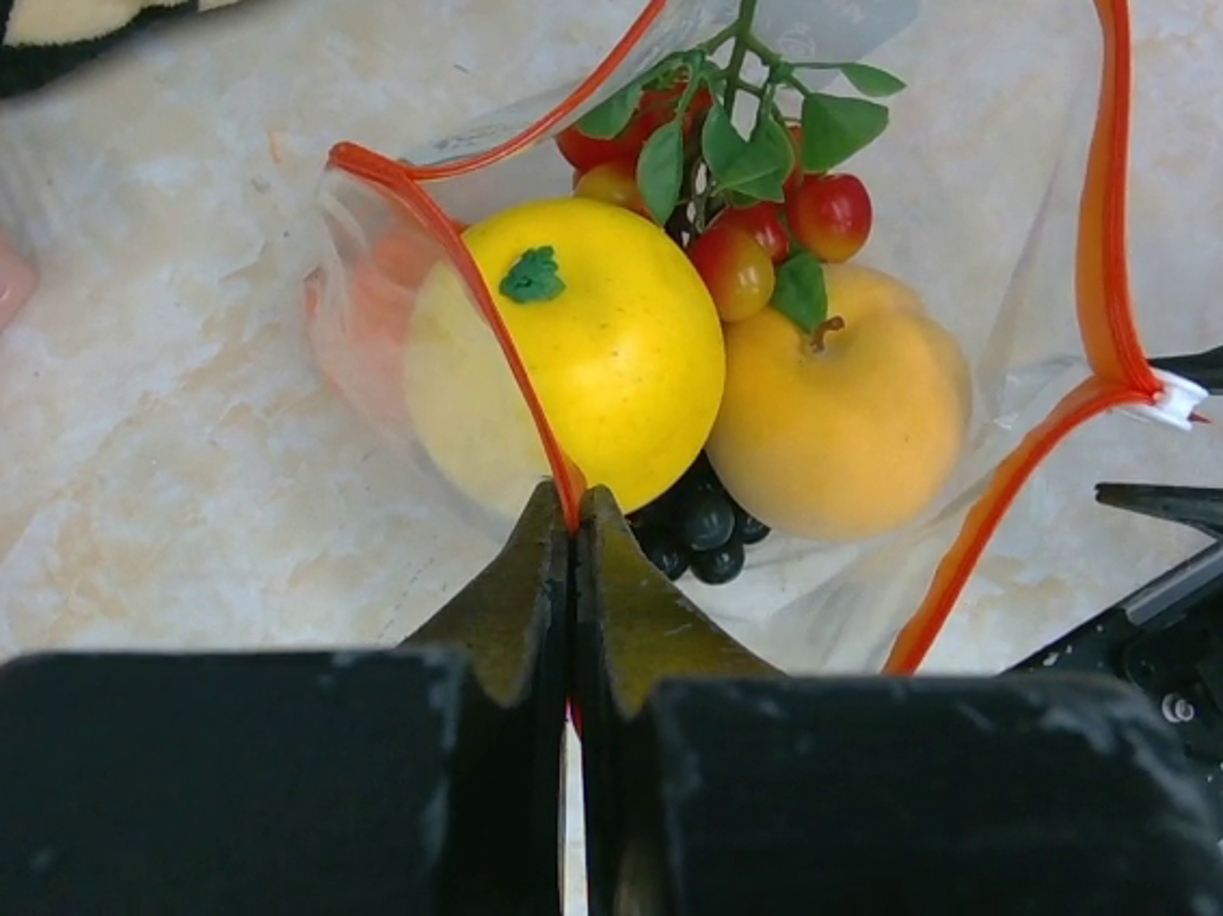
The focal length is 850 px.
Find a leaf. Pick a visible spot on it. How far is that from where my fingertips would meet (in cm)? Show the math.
Where the fingertips would meet: at (578, 507), depth ~ 14.9 cm
Leaf: at (843, 126), depth ~ 19.9 cm
Ahead = object depth - fingertip depth = 19.9 - 14.9 = 5.0 cm
Right of the fingertips ~ 6.3 cm
Down from the fingertips ~ -8.4 cm
Total distance = sqrt(ahead**2 + right**2 + down**2) = sqrt(5.0**2 + 6.3**2 + (-8.4)**2) = 11.6 cm
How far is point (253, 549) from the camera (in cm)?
33.8
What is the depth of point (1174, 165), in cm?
46.2
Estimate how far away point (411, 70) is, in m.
0.382
